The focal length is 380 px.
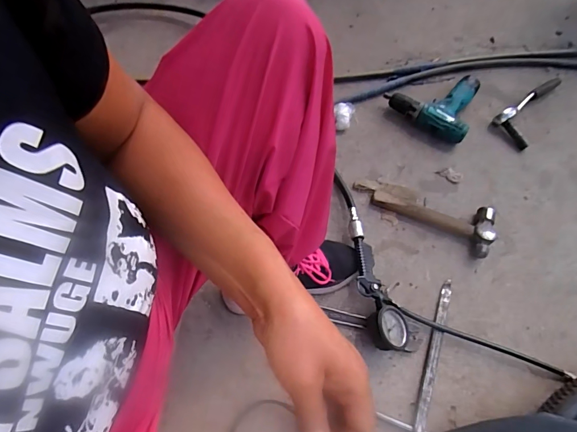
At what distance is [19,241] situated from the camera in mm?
177

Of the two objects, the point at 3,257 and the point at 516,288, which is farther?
the point at 516,288

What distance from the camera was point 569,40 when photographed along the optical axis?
105.3 centimetres

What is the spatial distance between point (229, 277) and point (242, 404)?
0.414m

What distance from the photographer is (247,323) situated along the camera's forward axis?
2.246 ft

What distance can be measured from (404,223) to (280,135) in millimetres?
481

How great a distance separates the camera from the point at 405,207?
0.775 metres

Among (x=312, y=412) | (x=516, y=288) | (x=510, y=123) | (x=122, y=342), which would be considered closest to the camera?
(x=122, y=342)

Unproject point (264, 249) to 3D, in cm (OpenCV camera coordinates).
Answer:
(-1.9, 2.6, 30.2)

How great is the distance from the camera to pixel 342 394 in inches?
10.73

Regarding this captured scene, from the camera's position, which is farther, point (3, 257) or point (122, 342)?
point (122, 342)

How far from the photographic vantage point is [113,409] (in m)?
0.228

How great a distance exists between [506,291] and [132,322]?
0.734 meters

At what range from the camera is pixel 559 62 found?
1008 millimetres

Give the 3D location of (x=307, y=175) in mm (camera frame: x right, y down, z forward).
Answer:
(22, -47, 447)

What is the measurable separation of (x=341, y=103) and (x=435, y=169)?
0.840 feet

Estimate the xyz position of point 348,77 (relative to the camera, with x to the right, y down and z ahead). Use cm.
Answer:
(14.6, -33.7, 92.7)

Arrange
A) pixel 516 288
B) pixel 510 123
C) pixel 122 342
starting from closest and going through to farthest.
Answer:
1. pixel 122 342
2. pixel 516 288
3. pixel 510 123

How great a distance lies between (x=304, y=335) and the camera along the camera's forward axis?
271 millimetres

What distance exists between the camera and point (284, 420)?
2.004 ft

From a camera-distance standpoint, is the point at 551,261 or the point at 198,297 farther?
the point at 551,261

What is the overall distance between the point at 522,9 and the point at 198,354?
1.275 m

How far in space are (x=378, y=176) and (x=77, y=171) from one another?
0.696 meters
